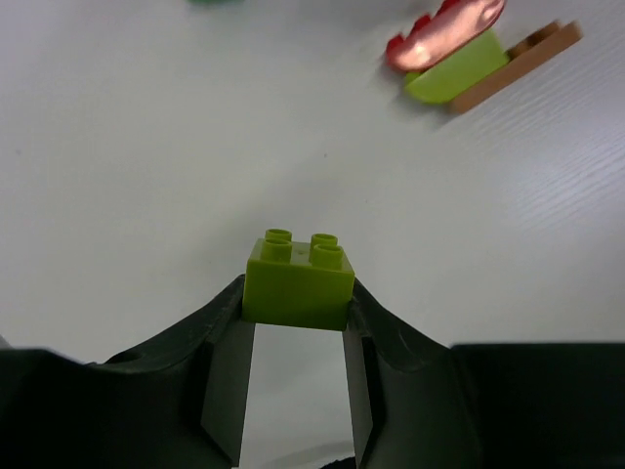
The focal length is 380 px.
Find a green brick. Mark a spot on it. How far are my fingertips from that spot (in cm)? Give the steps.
Where the fingertips would meet: at (298, 282), depth: about 14.9 cm
Green brick: at (298, 282), depth: about 11.5 cm
Ahead = object depth - fingertip depth = 11.5 - 14.9 = -3.4 cm
Right of the fingertips: about 0.1 cm
Down from the fingertips: about -0.4 cm
Straight-line distance = sqrt(ahead^2 + right^2 + down^2) = sqrt((-3.4)^2 + 0.1^2 + (-0.4)^2) = 3.4 cm
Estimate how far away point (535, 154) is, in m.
0.223
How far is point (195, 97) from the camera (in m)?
0.241
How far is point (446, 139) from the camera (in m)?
0.228
